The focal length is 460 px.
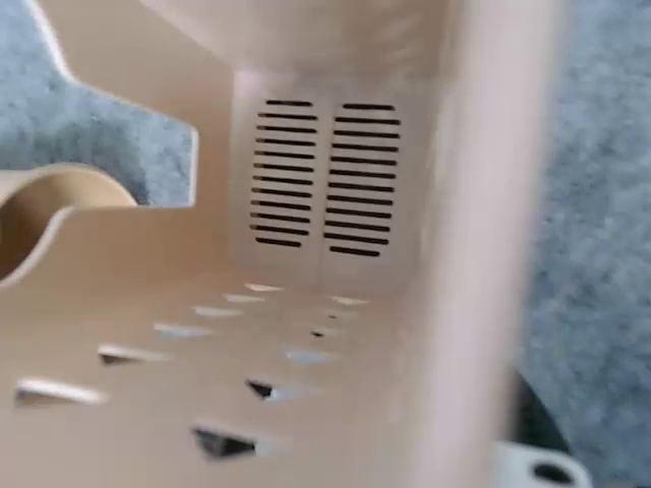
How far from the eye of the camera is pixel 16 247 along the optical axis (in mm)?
212

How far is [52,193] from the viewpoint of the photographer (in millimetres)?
205

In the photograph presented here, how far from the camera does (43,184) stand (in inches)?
7.95

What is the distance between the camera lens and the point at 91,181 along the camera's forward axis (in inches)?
7.85

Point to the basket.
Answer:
[326, 173]

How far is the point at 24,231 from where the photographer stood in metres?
0.211

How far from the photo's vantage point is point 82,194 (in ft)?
0.669

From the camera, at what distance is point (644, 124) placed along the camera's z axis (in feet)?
0.501
